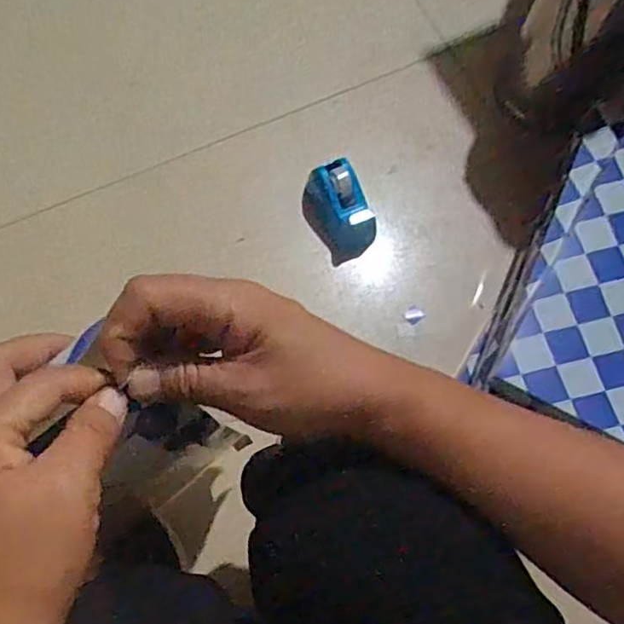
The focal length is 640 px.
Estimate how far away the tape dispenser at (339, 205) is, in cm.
84.5
